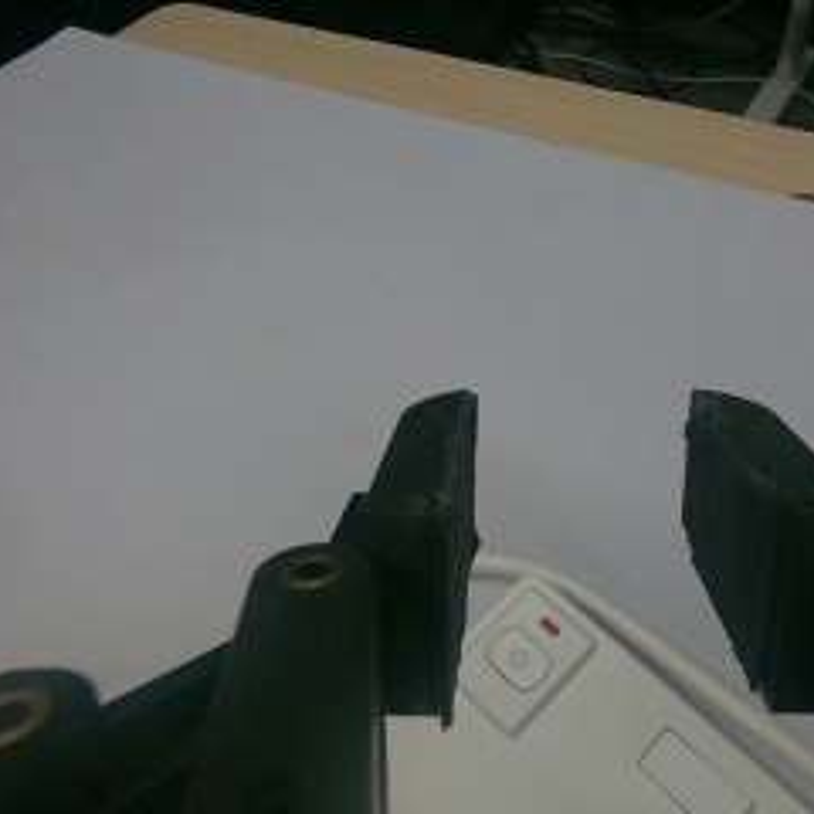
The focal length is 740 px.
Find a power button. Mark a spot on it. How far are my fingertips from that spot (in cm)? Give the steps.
Where the fingertips would meet: pixel (576, 449), depth ≈ 11.2 cm
Power button: pixel (517, 652), depth ≈ 22.0 cm
Forward = object depth − fingertip depth = 22.0 − 11.2 = 10.8 cm
Right of the fingertips ≈ -0.9 cm
Down from the fingertips ≈ 6.7 cm
Total distance = √(forward² + right² + down²) = √(10.8² + (-0.9)² + 6.7²) = 12.7 cm
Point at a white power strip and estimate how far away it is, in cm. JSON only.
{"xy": [571, 737], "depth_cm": 20.6}
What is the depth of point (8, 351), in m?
0.346
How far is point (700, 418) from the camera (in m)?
0.097
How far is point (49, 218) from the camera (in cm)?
40.7
